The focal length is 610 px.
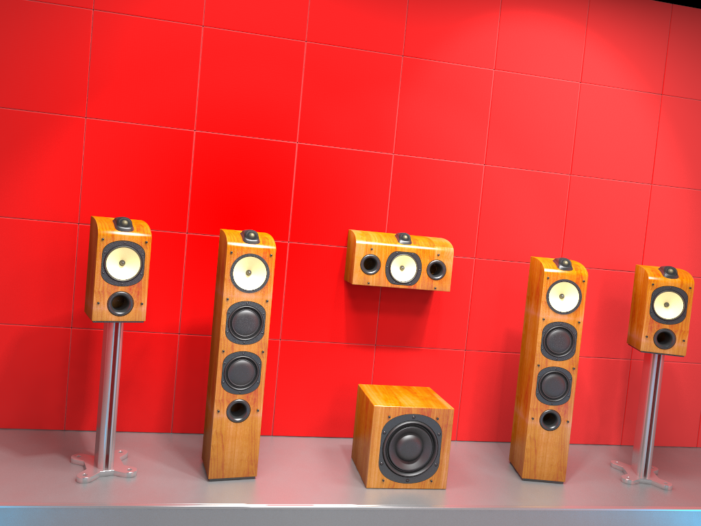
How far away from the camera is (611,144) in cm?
335

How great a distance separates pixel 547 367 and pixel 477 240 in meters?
0.78

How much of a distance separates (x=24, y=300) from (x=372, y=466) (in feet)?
5.86

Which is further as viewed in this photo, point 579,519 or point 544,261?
point 544,261

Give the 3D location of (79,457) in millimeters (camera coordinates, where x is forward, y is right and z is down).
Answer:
(2583, -1155, 826)

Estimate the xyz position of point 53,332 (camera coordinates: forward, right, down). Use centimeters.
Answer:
(289, -141, 33)

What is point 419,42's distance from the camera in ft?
10.2

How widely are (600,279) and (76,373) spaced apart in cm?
279

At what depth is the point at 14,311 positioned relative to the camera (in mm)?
2855

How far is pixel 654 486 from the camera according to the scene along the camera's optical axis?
2.91 meters

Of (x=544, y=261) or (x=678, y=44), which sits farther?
(x=678, y=44)

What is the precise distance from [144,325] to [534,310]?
74.0 inches

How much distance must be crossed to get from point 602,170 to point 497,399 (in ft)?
4.57

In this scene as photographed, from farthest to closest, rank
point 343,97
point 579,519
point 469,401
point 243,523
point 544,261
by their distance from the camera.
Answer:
point 469,401, point 343,97, point 544,261, point 579,519, point 243,523

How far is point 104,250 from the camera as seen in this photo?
2.37 metres

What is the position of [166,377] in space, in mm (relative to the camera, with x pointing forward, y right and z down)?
(3002, -912, 567)

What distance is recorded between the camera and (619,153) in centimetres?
336

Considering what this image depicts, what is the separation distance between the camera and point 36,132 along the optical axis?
2818 mm

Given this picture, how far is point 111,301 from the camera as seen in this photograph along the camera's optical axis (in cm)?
239

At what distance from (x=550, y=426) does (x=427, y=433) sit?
635 mm

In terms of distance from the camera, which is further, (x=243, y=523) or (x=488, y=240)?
(x=488, y=240)

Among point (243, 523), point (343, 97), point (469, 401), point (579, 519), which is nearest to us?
point (243, 523)

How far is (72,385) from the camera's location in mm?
2924
